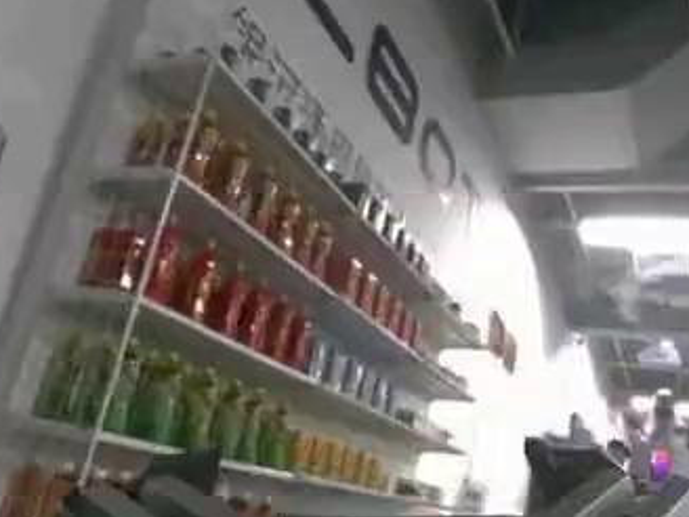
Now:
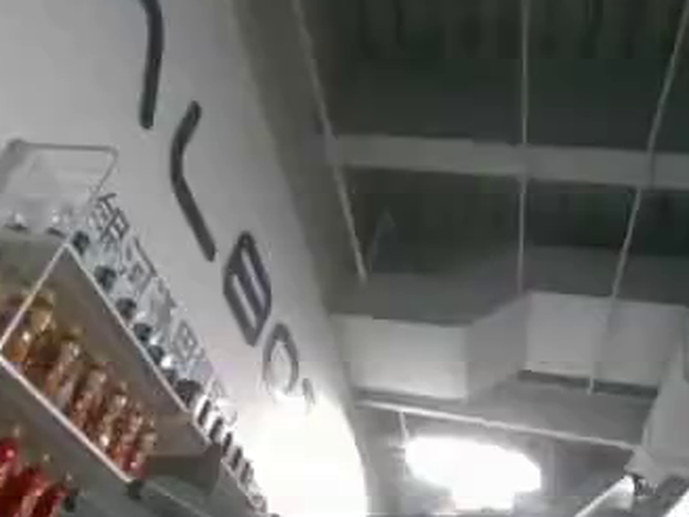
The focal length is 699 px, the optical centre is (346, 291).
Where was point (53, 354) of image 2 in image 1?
[226, 170]
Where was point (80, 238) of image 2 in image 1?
[227, 52]
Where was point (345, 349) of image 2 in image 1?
[499, 136]
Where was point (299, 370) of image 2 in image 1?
[456, 164]
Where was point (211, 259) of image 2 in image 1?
[350, 60]
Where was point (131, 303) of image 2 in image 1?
[286, 111]
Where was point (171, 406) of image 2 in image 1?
[342, 207]
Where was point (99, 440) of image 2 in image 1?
[284, 244]
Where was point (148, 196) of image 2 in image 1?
[278, 3]
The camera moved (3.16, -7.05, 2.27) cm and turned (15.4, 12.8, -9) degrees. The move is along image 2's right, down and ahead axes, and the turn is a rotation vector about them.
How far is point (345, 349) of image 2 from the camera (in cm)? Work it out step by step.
Match in image 1: (499, 136)
Lens distortion: small
Corrected for the turn = (499, 136) rotated by (-15.4, -12.8, 9) degrees = (346, 340)
Shift in y = 340 - 349 = -9 px, too small to triangulate
Estimated depth ~ 540.3 cm
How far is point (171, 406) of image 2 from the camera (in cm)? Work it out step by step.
Match in image 1: (342, 207)
Lens distortion: small
Corrected for the turn = (342, 207) rotated by (-15.4, -12.8, 9) degrees = (181, 384)
Shift in y = 384 - 406 = -22 px
Pixels from centre = 384 - 291 = 93 px
Depth = (focal length * move down - pixels from centre * move ahead) / shift = (699 * (-7.05) - 93 * 2.27) / (-22) = (-4927.95 - 211.11) / (-22) = -5139.06 / (-22) = 233.6 cm
